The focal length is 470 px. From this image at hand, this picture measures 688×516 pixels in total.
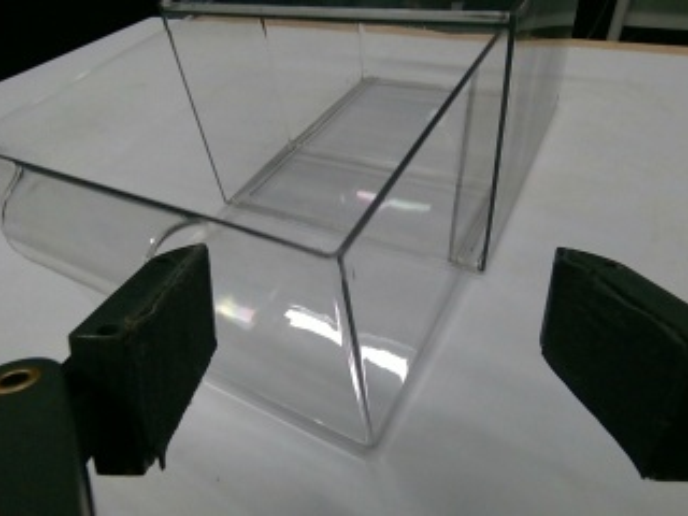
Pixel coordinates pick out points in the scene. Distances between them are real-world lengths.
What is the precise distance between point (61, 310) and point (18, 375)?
0.190 m

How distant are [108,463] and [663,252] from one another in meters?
0.239

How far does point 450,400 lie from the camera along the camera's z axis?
0.174 meters

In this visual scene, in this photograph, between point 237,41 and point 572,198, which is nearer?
point 237,41

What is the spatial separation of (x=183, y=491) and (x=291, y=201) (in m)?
0.164

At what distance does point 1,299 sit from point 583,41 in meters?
0.490

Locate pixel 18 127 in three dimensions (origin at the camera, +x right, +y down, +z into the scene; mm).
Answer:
(-125, -50, 176)

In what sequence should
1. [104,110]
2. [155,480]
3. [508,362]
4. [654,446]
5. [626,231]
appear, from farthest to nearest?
[626,231] → [104,110] → [508,362] → [155,480] → [654,446]

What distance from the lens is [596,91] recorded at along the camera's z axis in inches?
13.51

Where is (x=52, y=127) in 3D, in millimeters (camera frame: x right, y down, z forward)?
(-119, -53, 188)

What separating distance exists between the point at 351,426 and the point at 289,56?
164mm

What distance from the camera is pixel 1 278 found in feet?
0.821

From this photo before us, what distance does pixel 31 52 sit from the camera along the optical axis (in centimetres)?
88.5

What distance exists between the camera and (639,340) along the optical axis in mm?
76

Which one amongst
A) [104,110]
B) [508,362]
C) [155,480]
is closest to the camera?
[155,480]

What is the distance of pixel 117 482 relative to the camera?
0.534 ft

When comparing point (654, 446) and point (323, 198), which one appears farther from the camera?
point (323, 198)

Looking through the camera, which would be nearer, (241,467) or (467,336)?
(241,467)

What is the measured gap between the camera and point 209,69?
0.223 meters

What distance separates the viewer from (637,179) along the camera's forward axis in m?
0.261

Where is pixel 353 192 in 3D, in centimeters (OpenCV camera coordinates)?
(0.6, -3.8, 27.5)

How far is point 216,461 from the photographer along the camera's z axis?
0.542ft
